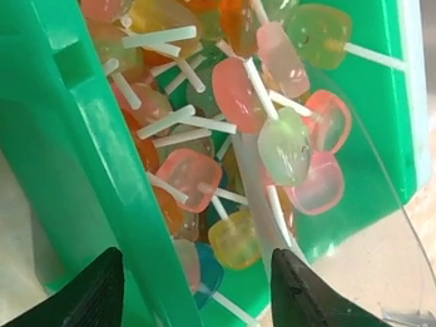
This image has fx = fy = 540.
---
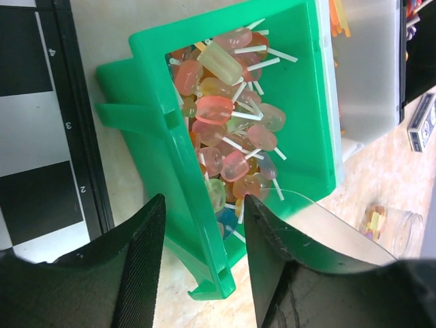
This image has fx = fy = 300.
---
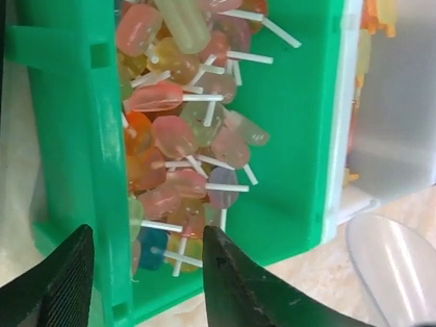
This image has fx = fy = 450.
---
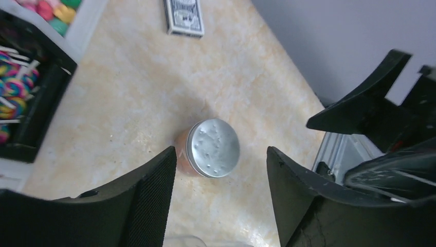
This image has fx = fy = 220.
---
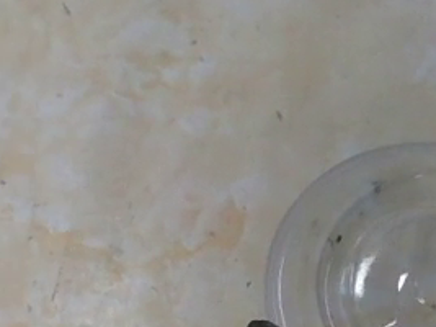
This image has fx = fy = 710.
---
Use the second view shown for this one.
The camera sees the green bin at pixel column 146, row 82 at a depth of 112 millimeters.
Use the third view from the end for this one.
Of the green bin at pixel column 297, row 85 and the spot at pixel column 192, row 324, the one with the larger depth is the spot at pixel column 192, row 324.
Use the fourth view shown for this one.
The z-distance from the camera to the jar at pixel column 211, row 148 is 305 millimeters.
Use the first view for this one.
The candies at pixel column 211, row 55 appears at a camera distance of 165 millimeters.
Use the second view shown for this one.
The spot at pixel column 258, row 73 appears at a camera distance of 200 millimeters.
